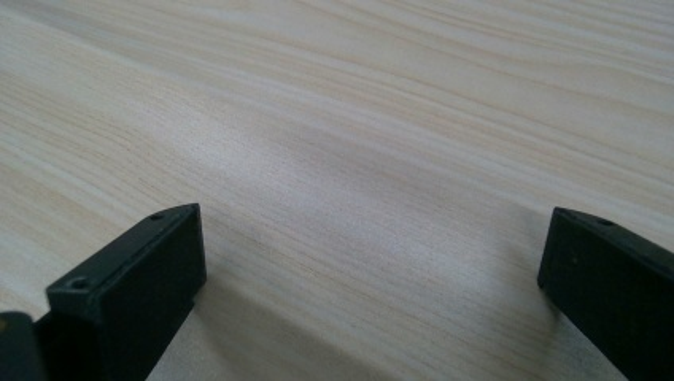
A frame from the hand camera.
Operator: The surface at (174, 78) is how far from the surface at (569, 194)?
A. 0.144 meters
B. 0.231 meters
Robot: A. 0.144 meters
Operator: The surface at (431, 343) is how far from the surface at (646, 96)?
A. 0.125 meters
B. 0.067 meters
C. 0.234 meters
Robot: A. 0.125 meters
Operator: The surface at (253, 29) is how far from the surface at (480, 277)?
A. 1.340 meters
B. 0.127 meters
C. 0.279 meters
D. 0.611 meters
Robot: B. 0.127 meters
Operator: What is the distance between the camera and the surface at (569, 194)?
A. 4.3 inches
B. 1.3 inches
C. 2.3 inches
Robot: A. 4.3 inches
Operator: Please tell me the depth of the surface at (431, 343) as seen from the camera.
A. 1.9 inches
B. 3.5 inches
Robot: B. 3.5 inches
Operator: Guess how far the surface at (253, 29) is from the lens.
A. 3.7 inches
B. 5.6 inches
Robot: B. 5.6 inches
